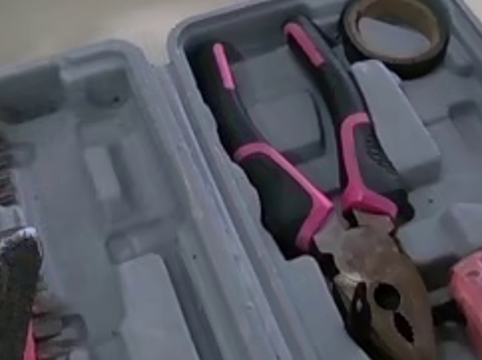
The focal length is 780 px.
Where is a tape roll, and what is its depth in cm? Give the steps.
Position in the image: (379, 8)
Endpoints: (345, 13), (444, 51)
Size in pixels = √((444 - 345)² + (51 - 13)²) = 106 px
Physical size ≈ 4.3 cm
Distance = focal length · physical size / size in pixels = 780 · 4.3 / 106 = 31.6 cm
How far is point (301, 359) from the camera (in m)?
0.232
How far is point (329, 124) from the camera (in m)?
0.295
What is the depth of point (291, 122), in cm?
29.6
